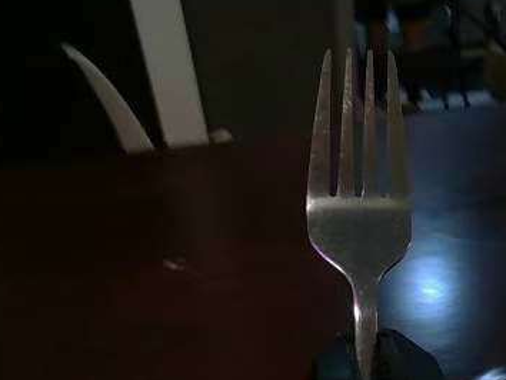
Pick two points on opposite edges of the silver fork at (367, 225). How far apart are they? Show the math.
Actual span: about 2.2 cm
Opposite edges: (307, 230), (409, 223)
Span in the image = sqrt((409 - 307)^2 + (230 - 223)^2) = 102 px
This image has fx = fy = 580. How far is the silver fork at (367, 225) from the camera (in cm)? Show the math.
Distance from the camera = focal length * actual span / span in the image = 580 * 2.2 / 102 = 12.5 cm
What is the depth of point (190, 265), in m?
0.375
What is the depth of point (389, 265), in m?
0.119
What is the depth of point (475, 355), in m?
0.269
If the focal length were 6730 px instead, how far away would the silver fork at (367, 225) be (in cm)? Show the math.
Distance from the camera = focal length * actual span / span in the image = 6730 * 2.2 / 102 = 145.2 cm
